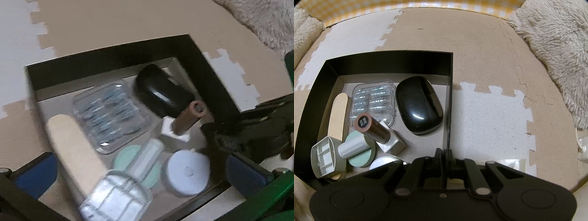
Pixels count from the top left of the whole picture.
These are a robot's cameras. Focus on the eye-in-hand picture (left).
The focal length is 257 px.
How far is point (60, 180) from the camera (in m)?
0.238
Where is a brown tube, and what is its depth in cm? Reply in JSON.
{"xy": [187, 119], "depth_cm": 23.5}
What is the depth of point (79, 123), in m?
0.263
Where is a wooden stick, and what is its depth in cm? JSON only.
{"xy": [74, 154], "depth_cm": 24.1}
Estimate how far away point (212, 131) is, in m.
0.305
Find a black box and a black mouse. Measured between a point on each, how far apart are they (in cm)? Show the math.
Black box: pixel (215, 78), depth ≈ 28.9 cm
Black mouse: pixel (160, 90), depth ≈ 29.9 cm
Difference across the image ≈ 6.5 cm
Depth difference = 29.9 − 28.9 = 1.0 cm
Distance = √(difference across the image² + depth difference²) = √(6.5² + 1.0²) = 6.6 cm
